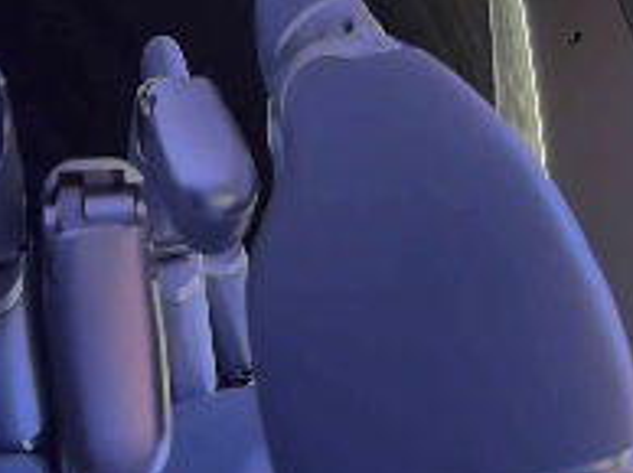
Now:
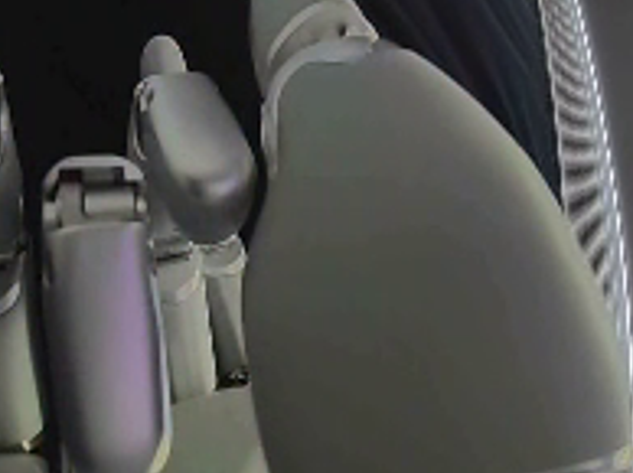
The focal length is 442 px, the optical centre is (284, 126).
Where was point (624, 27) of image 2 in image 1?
[573, 78]
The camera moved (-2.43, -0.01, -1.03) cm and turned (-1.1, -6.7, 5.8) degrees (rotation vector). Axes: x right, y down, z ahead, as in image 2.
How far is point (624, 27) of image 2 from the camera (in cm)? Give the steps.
In image 1: (573, 78)
Lens distortion: too large to triangulate
Estimated depth ≈ 165.9 cm
